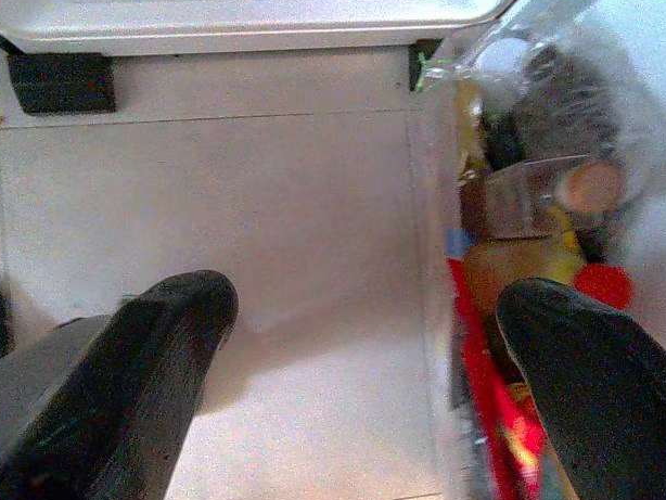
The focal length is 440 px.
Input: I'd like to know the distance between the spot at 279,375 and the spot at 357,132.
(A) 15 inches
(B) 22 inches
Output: A
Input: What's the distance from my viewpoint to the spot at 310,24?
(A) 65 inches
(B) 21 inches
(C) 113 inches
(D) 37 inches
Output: B
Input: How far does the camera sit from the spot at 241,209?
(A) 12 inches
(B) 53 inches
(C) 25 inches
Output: C
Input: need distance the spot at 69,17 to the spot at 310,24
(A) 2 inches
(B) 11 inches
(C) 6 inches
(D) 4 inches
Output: B
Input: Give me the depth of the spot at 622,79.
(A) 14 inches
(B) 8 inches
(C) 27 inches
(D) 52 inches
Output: A
